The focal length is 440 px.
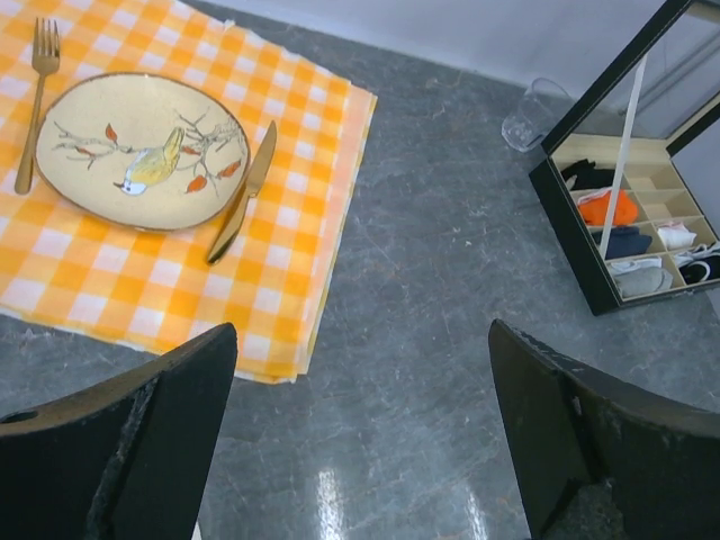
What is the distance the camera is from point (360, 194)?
564mm

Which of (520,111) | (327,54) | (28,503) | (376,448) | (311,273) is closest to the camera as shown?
(28,503)

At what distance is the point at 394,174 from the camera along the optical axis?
0.600 m

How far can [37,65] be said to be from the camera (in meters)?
0.464

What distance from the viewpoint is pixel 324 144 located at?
1.873 feet

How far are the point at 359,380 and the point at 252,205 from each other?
225mm

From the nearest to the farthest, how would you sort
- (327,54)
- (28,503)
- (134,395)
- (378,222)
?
1. (28,503)
2. (134,395)
3. (378,222)
4. (327,54)

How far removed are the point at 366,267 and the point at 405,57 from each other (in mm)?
404

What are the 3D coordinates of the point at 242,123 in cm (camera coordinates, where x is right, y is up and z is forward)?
(-15.1, 18.1, 53.5)

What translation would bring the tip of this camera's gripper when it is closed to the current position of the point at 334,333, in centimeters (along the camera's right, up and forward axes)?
(-3.2, -4.7, 32.1)

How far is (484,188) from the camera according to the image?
661 mm

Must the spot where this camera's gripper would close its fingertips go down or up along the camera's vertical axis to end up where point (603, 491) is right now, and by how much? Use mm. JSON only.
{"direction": "down", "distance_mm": 20}

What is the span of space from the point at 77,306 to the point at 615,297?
636mm

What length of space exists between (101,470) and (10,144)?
483mm

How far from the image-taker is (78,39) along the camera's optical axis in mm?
496

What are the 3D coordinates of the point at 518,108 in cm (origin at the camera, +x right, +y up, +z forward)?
(24.5, 26.5, 71.1)

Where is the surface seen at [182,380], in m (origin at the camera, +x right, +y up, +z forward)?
(-0.044, -0.026, 0.105)

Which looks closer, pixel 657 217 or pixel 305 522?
pixel 305 522

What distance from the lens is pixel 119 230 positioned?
425 millimetres

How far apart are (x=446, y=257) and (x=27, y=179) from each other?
0.458 metres

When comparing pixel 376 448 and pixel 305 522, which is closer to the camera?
pixel 305 522

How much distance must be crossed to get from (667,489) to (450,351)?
0.463 meters

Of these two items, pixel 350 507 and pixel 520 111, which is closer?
pixel 350 507

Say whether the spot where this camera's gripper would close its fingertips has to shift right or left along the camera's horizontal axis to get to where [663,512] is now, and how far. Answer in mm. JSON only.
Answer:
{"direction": "right", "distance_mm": 46}

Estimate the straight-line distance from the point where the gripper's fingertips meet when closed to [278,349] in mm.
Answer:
300

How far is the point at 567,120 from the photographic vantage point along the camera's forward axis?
64.0 centimetres

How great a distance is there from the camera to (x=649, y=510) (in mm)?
67
